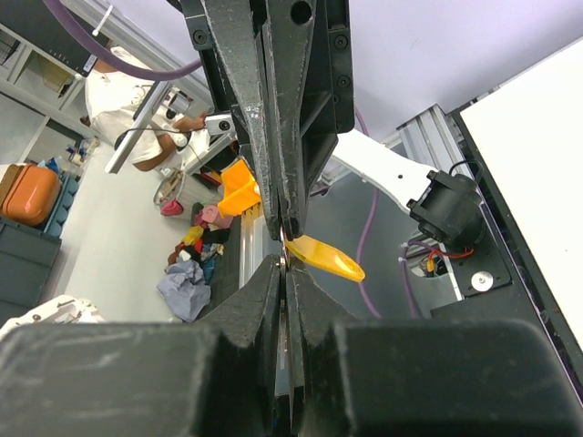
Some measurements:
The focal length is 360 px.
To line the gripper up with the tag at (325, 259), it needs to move seventeen millimetres right.
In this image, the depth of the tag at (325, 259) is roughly one hundred forty-two millimetres.
